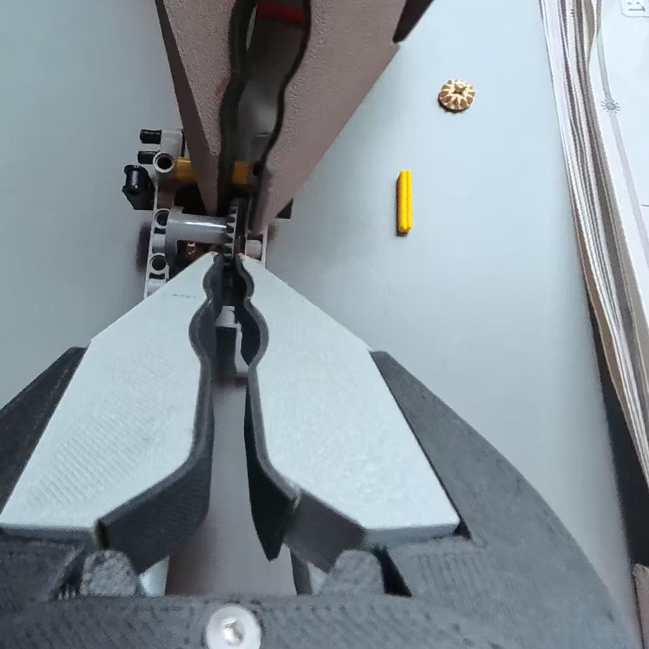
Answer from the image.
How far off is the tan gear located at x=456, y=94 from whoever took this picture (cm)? About 19.5 cm.
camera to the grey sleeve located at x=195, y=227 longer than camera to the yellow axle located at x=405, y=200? Nope.
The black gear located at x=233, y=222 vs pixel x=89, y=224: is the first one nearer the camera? Yep.
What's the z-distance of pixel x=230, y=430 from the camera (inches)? About 6.1 in.
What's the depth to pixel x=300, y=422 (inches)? About 3.2 in.
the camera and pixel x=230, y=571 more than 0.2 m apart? Nope.
